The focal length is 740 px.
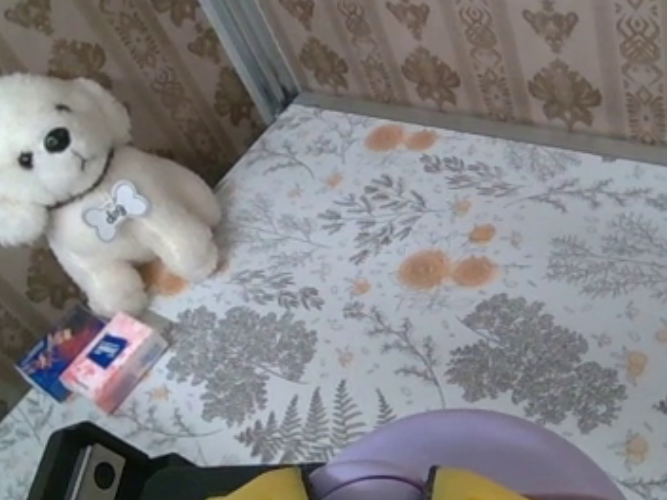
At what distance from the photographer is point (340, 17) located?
28.83 inches

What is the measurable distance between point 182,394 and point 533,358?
0.903 ft

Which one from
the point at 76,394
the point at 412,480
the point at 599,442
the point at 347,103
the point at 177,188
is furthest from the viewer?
the point at 347,103

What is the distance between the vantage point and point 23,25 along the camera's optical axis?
0.65m

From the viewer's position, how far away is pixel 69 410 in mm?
630

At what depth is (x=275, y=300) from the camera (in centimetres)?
62.6

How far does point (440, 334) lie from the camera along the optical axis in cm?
54.1

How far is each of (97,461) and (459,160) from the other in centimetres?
53.5

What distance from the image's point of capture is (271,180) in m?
0.74

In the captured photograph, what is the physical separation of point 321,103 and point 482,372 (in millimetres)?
409

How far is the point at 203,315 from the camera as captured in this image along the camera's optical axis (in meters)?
0.65

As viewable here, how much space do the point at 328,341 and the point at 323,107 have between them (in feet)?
1.04

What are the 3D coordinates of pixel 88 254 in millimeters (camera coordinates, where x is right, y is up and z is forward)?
(-215, -4, 657)

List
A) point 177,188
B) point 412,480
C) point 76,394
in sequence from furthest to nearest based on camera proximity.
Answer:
1. point 177,188
2. point 76,394
3. point 412,480

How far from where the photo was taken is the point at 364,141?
2.387ft

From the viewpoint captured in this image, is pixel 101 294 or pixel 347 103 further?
pixel 347 103

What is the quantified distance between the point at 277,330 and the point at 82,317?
0.611 feet

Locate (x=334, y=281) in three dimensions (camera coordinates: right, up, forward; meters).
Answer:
(0.001, -0.026, 0.615)

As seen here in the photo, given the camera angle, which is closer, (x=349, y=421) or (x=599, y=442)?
(x=599, y=442)

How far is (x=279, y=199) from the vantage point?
28.12 inches

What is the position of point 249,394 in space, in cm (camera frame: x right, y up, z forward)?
(-6.4, -11.0, 57.0)

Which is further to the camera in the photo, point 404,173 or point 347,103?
point 347,103

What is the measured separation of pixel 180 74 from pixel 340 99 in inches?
6.77
